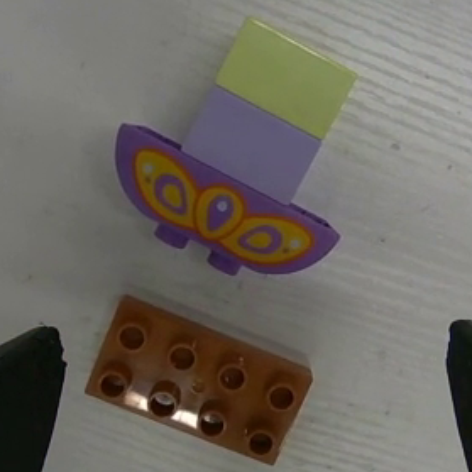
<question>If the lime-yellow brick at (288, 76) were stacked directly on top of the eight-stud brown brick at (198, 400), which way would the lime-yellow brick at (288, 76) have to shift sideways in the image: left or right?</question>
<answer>left</answer>
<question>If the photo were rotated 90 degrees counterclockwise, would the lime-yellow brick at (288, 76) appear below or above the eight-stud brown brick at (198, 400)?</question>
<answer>above</answer>
